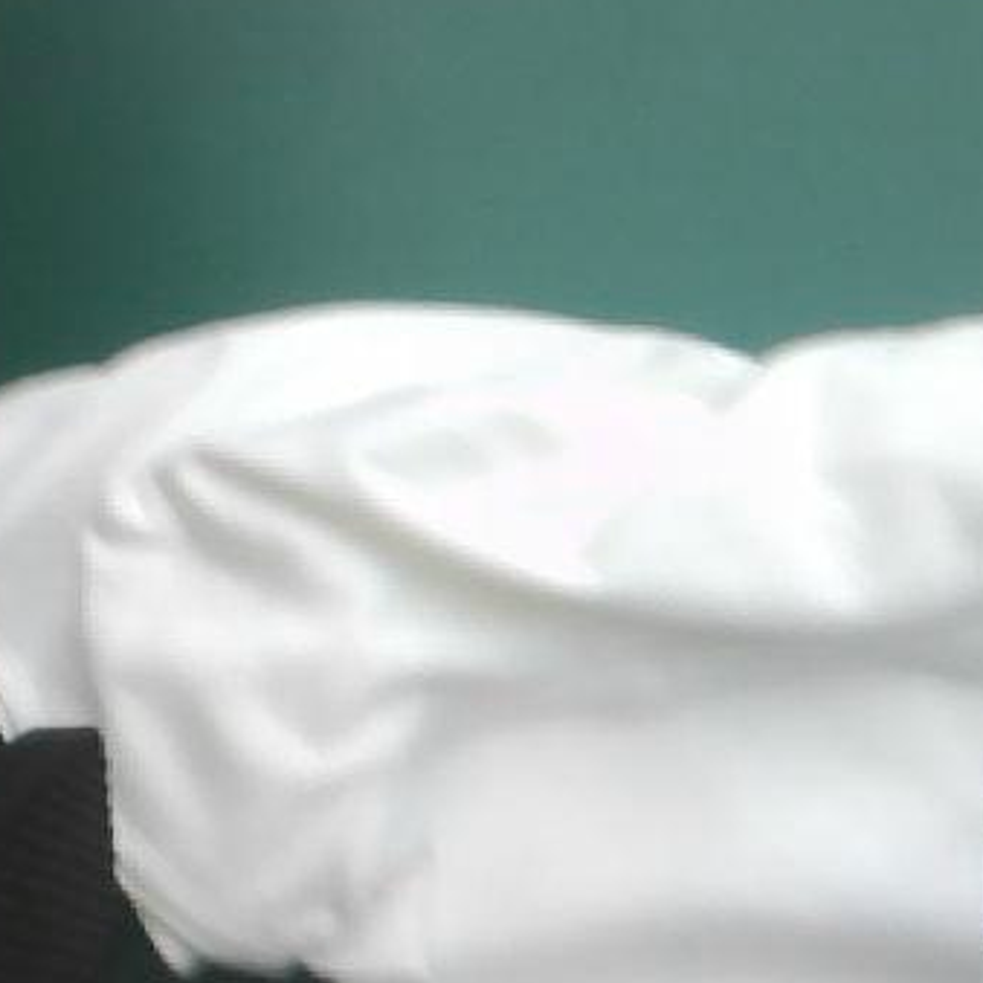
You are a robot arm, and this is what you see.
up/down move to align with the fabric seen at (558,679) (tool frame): down 96 mm
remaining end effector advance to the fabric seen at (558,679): 190 mm
